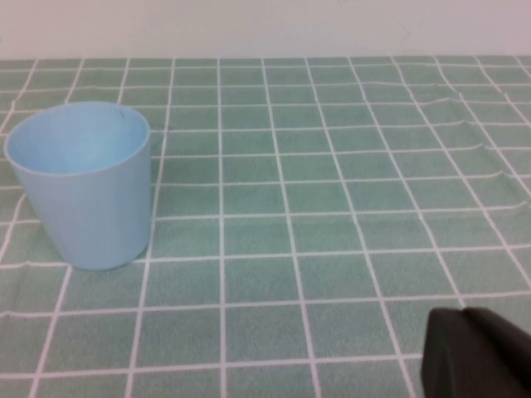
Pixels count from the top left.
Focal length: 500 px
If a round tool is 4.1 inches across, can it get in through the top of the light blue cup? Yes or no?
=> No.
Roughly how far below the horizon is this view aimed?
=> Roughly 40°.
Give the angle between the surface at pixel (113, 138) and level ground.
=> Roughly 77°.
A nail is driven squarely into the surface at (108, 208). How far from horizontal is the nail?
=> Roughly 6°.
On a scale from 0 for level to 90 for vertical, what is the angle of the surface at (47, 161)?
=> Roughly 81°.
